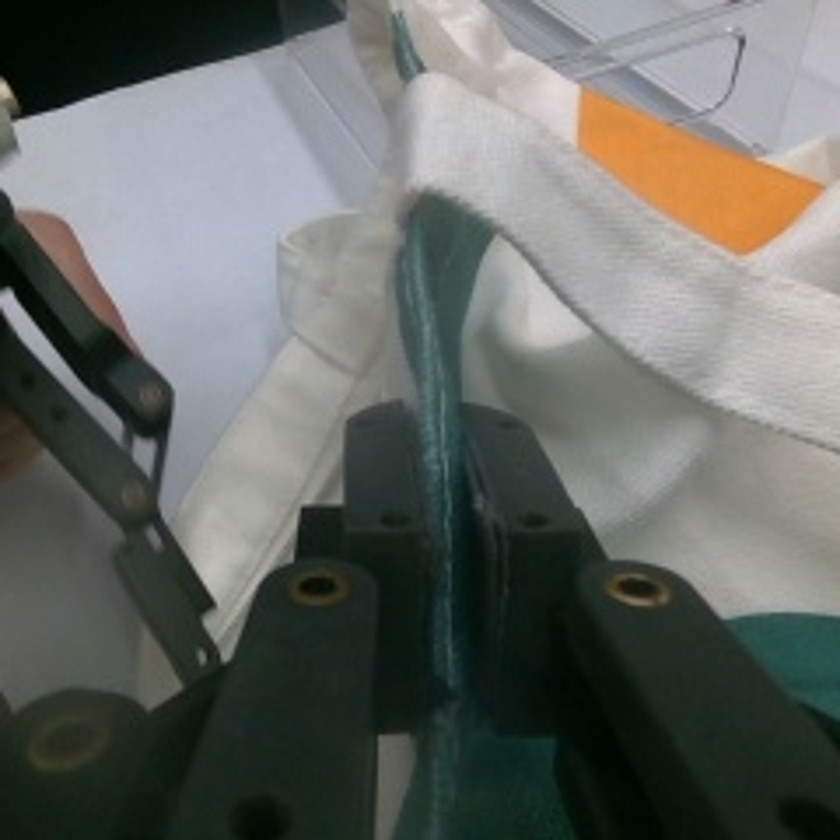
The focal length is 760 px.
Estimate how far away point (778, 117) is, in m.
0.34
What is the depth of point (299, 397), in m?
0.26
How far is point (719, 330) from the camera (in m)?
0.10
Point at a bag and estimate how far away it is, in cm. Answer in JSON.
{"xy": [782, 341], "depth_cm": 9.5}
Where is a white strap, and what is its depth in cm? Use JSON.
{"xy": [820, 369], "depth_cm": 9.5}
